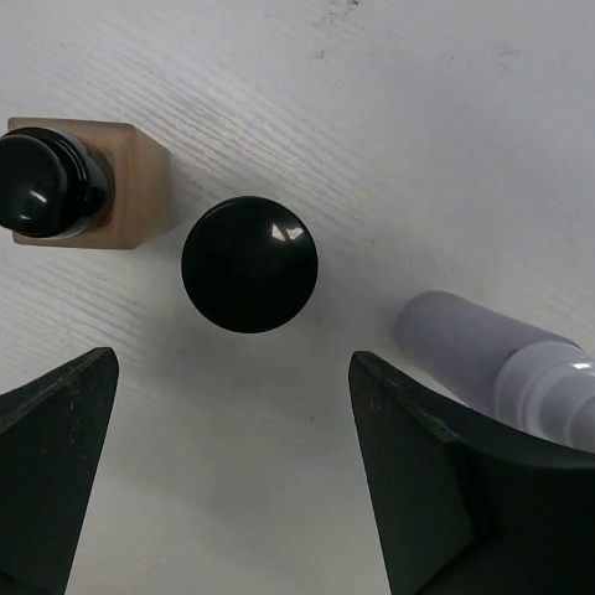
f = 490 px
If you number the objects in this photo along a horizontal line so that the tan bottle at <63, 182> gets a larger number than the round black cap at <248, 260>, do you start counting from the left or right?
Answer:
Right
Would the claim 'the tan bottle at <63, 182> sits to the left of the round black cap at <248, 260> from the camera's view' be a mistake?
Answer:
No
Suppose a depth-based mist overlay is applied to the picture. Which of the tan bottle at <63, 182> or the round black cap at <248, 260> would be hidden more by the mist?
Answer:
The round black cap
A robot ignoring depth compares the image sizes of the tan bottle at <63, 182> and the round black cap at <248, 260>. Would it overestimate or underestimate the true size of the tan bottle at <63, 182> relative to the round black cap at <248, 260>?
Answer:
Overestimate
